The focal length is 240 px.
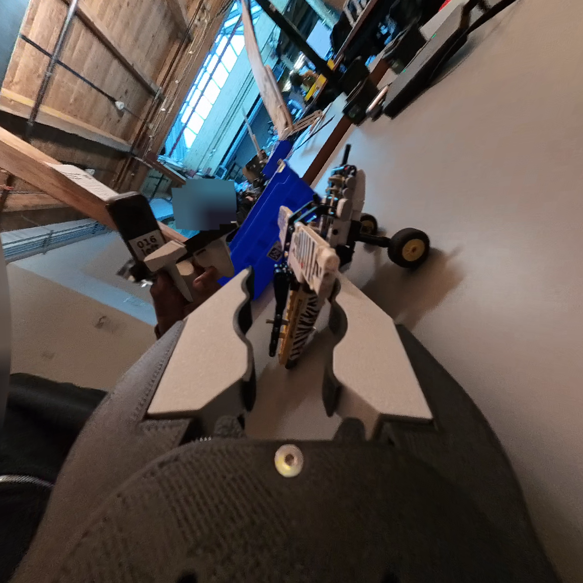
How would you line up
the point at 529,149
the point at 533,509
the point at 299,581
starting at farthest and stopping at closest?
the point at 529,149 → the point at 533,509 → the point at 299,581

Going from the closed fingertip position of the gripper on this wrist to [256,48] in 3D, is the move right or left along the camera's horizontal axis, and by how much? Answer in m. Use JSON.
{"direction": "left", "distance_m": 0.139}

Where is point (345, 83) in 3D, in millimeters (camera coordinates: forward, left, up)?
(572, -127, 486)

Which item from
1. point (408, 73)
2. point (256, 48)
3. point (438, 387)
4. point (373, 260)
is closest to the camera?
point (438, 387)

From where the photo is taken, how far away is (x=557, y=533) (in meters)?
0.083

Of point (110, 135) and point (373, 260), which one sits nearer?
point (373, 260)

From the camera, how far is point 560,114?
0.163 m

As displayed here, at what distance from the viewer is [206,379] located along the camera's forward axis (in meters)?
0.071

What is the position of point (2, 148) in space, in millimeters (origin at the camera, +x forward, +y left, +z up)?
(1449, 1710, 845)

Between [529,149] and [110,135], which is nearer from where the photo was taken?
[529,149]

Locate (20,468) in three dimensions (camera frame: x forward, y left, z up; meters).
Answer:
(0.276, 0.307, -0.201)

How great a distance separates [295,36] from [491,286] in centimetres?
166.5

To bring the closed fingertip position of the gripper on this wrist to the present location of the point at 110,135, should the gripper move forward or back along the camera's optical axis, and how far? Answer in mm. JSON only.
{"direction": "forward", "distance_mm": 4227}

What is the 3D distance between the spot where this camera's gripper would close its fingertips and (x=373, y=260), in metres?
0.136

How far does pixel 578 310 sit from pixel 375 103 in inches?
20.83

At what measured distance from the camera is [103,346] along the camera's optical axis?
3.611 metres

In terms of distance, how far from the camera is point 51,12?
8.587ft

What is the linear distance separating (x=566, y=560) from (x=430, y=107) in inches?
16.63

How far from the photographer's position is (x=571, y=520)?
0.270 ft

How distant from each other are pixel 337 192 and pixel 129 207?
258mm

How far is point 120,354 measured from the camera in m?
3.698

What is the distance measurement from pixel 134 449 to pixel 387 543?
0.175 feet

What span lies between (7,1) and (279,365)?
2.612 meters

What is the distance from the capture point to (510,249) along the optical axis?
145 mm

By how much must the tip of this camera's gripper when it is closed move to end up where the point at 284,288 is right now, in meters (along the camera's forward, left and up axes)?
(0.067, 0.006, -0.012)

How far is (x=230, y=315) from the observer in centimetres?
9.5

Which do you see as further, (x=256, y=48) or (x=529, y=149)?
(x=256, y=48)
